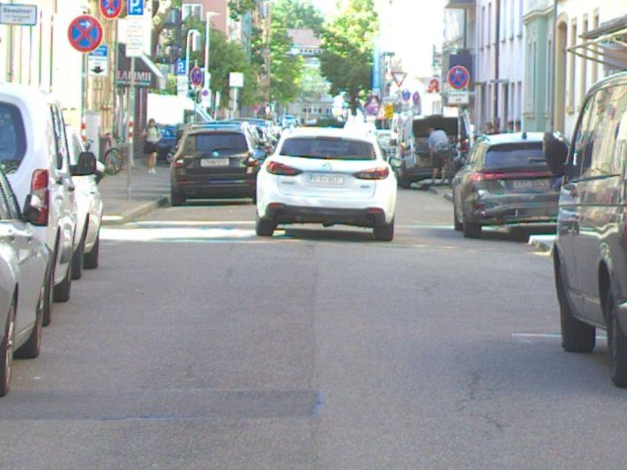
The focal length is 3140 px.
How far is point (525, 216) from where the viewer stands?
43.8m

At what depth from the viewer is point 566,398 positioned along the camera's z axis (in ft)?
60.2

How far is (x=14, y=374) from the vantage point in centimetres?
1761

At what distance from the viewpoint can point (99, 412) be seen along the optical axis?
55.5ft

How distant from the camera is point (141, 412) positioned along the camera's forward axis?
17.0 meters

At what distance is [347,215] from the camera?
40.3 metres

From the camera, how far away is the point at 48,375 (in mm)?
19367

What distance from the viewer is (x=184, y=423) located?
1646 centimetres

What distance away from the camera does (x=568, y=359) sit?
21.0 meters
